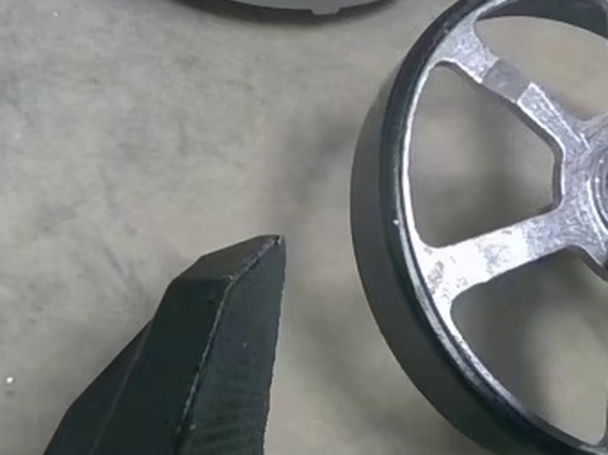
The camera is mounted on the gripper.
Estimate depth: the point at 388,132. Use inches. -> Close to 4.0 in.
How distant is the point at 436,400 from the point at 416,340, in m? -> Around 0.010 m, point to point.
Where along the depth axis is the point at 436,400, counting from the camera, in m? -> The point at 436,400 sits about 0.084 m away.
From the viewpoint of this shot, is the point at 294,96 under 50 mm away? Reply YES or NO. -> NO
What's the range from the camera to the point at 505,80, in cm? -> Close to 11.1 cm.
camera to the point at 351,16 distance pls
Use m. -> Approximately 0.134 m.
